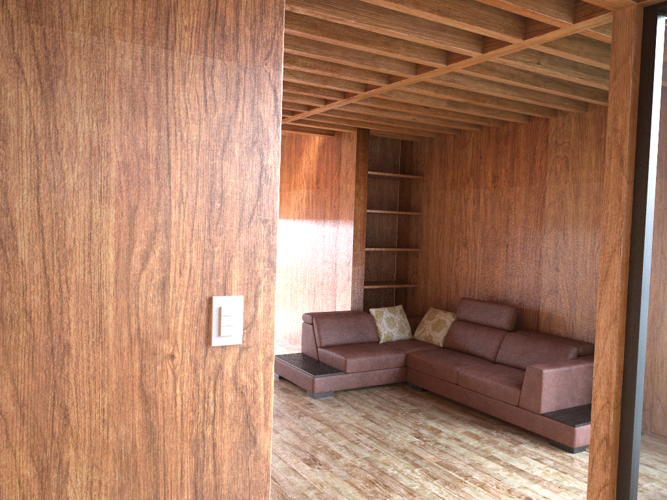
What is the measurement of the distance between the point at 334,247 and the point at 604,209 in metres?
3.70

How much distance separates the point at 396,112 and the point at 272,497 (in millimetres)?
3195

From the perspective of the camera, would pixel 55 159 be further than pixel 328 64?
No

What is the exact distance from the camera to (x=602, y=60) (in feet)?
10.3

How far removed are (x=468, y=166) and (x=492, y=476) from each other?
10.2 feet

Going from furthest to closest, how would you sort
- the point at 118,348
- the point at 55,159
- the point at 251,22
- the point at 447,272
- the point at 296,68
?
1. the point at 447,272
2. the point at 296,68
3. the point at 251,22
4. the point at 118,348
5. the point at 55,159

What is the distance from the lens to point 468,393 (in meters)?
4.34

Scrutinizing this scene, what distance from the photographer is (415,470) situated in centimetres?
326

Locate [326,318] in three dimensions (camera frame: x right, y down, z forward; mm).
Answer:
(-151, 578, 5156)

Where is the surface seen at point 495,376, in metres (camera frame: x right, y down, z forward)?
(1.11, 0.90, 4.19)

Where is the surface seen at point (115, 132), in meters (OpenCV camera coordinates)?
(-0.51, -0.27, 1.30)

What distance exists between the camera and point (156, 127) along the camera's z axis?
1350 mm

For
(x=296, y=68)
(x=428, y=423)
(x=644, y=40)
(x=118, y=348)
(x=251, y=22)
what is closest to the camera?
(x=118, y=348)

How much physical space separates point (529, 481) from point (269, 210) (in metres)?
2.46

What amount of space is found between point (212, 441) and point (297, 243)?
17.2 feet

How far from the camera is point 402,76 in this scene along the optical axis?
139 inches

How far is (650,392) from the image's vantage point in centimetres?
235

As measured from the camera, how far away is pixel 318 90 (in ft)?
13.5

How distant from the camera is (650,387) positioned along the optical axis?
92.6 inches

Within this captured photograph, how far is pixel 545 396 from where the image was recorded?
12.4 ft

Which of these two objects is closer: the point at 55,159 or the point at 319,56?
the point at 55,159

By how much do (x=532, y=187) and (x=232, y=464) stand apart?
3.98m
